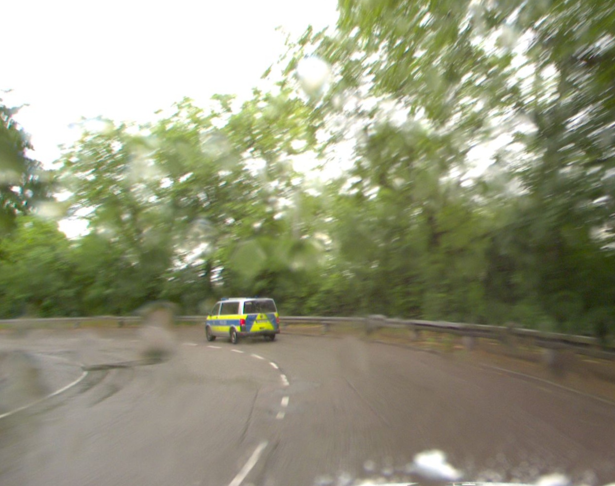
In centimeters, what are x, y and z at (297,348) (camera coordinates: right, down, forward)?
(-24, 375, 1756)

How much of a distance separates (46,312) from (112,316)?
1012 centimetres

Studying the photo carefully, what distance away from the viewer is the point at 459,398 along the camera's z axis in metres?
6.79

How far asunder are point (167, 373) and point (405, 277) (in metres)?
11.7

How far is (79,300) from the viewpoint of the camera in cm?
4344

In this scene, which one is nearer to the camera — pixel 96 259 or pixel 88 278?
pixel 96 259

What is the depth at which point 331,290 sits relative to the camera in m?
30.1

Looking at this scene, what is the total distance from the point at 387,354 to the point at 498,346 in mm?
3309

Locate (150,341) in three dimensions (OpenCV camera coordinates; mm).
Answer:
(-7416, 5012, 26397)

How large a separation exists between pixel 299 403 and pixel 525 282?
24.9 feet

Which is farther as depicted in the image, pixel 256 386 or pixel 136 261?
pixel 136 261

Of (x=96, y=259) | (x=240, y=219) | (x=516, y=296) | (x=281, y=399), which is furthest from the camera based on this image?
(x=96, y=259)

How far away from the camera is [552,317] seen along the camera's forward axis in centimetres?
1141

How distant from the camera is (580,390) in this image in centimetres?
595

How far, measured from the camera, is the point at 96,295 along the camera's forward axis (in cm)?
4145

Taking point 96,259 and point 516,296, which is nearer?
point 516,296

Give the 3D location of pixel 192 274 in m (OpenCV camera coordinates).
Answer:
(-7.25, 2.27, 35.50)

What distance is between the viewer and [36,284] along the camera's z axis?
45025mm

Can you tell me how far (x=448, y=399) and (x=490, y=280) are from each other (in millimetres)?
9105

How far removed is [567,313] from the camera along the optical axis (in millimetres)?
10536

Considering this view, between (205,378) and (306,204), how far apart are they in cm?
2316

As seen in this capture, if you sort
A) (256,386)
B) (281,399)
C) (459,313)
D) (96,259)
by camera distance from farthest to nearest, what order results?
(96,259), (459,313), (256,386), (281,399)

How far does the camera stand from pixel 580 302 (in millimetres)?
10478
